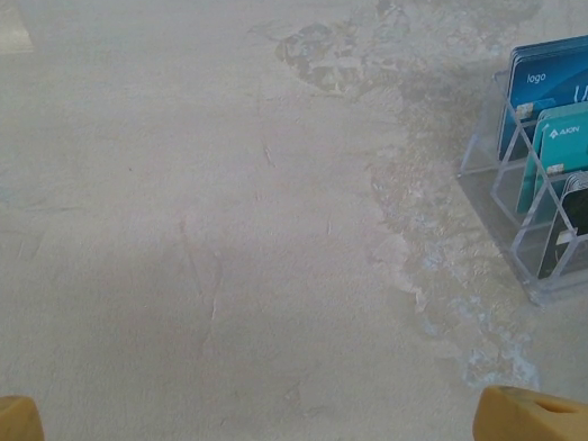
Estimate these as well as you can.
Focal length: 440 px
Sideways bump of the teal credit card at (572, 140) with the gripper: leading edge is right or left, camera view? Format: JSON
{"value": "right"}

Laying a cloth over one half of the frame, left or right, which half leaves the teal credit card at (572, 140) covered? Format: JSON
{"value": "right"}

